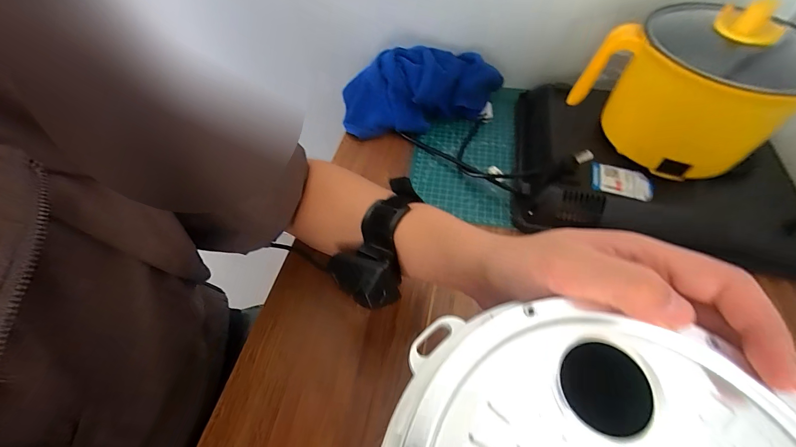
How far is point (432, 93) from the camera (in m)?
0.48
